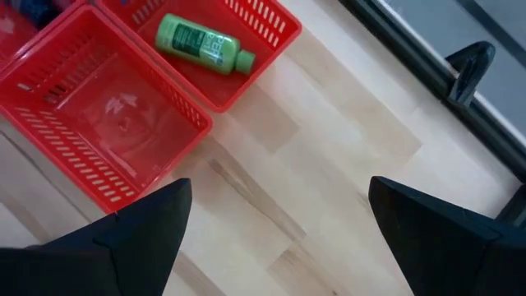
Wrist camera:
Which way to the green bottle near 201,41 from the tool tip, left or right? Pretty sure it's left.
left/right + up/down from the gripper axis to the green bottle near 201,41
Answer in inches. The gripper should go 2.7 inches left and 2.4 inches up.
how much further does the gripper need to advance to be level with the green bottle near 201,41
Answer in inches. About 7.2 inches along the axis.
